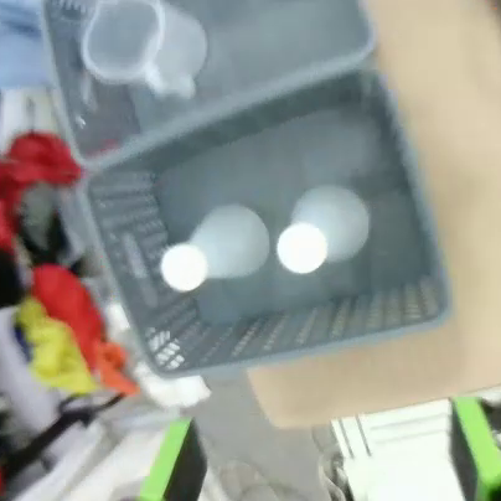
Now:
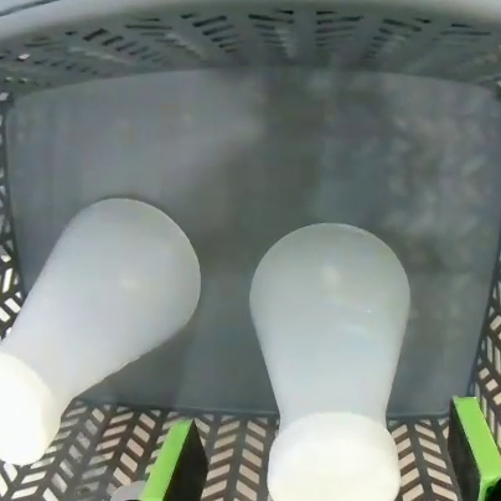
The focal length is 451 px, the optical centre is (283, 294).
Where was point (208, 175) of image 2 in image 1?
[257, 183]
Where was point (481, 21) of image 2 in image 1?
[299, 88]
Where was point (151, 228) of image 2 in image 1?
[237, 211]
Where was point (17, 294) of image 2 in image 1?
hidden
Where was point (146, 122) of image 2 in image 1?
[223, 168]
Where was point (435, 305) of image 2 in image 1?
[386, 212]
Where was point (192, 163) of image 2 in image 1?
[249, 180]
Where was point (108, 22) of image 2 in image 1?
[195, 129]
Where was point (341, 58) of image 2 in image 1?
[290, 113]
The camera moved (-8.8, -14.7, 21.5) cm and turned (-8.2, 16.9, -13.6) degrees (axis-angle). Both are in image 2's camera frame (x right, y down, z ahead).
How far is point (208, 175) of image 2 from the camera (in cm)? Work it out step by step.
Match in image 1: (257, 183)
Lens distortion: small
Corrected for the turn = (257, 183) rotated by (8.2, -16.9, 13.6) degrees = (152, 83)
Parallax in y = 83 − 175 = -92 px
Pixels from centre = 83 − 294 = -211 px
Depth = (focal length × move down − pixels from centre × move ahead) / parallax = (451 × (-14.7) − (-211) × 21.5) / (-92) = (-6629.7 − (-4536.5)) / (-92) = -2093.2 / (-92) = 22.8 cm
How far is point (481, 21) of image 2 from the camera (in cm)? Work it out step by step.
Match in image 1: (299, 88)
Lens distortion: too large to triangulate
Depth by eye ≈ 9.3 cm
